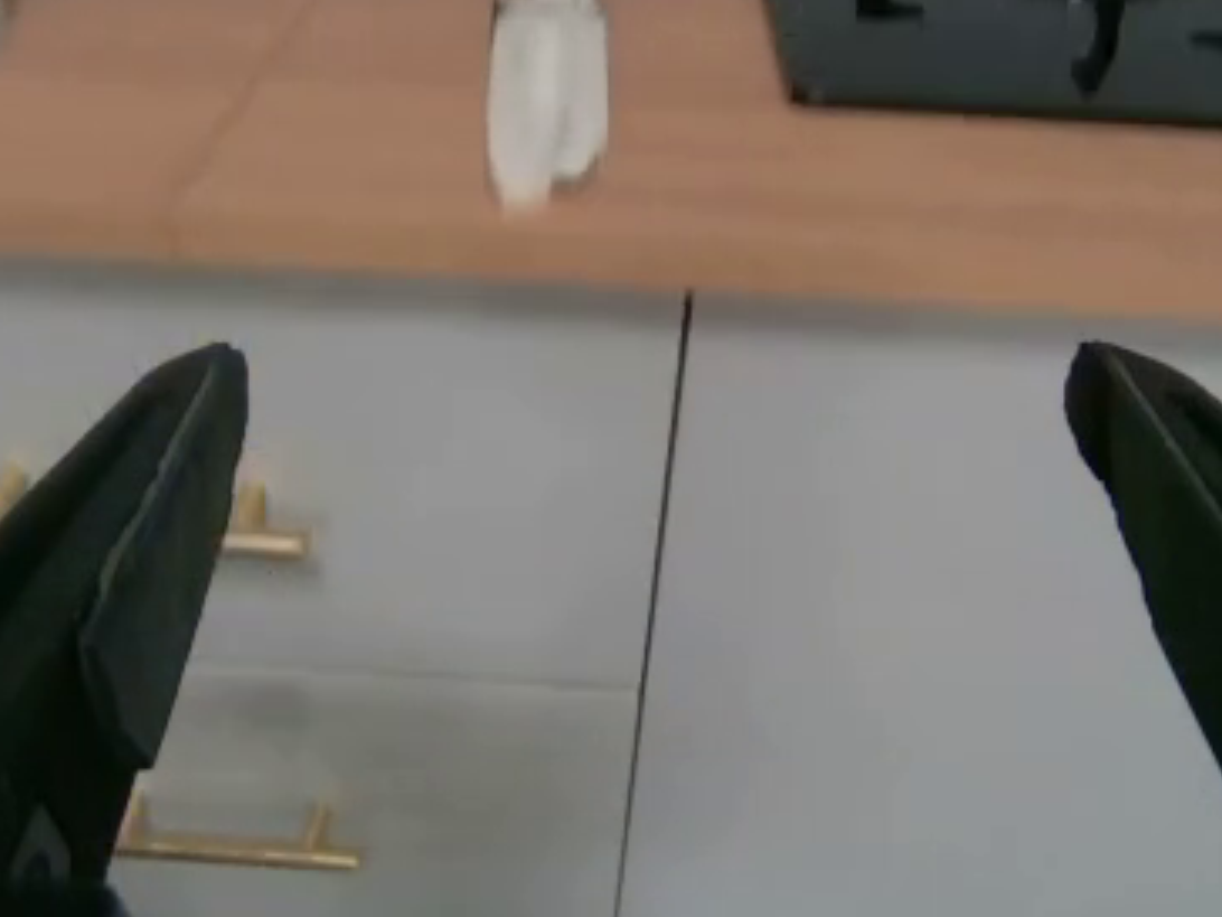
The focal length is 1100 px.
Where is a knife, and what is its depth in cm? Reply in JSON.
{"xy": [548, 48], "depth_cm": 40.7}
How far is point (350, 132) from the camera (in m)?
0.374
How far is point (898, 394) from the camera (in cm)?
41.8
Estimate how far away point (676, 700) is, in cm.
56.4
